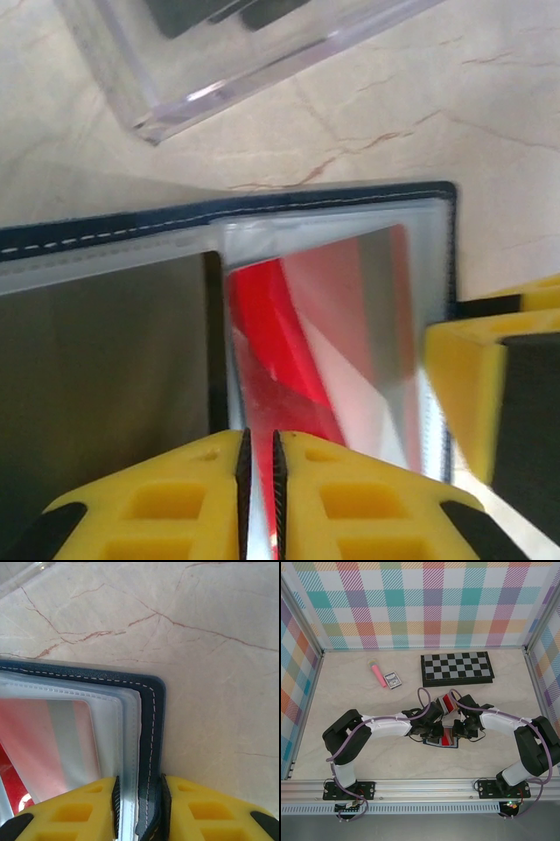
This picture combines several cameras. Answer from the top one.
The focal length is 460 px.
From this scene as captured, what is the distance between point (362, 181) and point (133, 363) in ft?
0.25

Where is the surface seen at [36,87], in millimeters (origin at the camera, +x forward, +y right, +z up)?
(81, -44, 35)

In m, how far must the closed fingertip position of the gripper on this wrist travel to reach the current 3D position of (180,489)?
0.03

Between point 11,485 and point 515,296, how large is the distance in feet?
0.43

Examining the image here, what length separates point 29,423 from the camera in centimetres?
7.1

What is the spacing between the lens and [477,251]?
0.497 ft

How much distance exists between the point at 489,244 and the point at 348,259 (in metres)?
0.08

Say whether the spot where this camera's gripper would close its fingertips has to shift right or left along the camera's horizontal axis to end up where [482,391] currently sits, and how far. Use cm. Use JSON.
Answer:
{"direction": "right", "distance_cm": 4.8}

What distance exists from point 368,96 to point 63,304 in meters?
0.09

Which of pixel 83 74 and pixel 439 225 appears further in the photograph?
pixel 439 225

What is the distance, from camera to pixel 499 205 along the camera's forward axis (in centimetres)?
15.3

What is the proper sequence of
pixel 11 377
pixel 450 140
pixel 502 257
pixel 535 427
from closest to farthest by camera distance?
pixel 11 377
pixel 535 427
pixel 450 140
pixel 502 257

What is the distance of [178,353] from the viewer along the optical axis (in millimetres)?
80

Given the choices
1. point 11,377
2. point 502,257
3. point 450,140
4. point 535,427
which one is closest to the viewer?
point 11,377

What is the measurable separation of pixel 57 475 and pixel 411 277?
8.3cm

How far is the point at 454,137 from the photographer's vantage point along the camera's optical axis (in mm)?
137

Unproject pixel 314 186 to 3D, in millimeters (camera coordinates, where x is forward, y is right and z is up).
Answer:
(115, 8, 23)

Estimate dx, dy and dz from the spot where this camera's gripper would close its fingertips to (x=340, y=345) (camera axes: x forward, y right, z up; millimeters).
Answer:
(7, 17, 21)

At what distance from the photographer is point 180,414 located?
0.271ft

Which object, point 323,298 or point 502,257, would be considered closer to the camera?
point 323,298

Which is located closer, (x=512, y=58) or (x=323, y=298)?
(x=323, y=298)

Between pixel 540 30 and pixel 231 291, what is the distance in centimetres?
13.8

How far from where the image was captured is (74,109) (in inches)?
3.32

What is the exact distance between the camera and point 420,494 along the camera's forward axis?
6.5 cm

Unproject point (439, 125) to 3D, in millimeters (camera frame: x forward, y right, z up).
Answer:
(132, 45, 44)

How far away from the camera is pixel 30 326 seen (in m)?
0.07

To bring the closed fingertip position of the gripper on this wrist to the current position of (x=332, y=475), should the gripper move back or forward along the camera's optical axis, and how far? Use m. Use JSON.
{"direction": "back", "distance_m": 0.023}
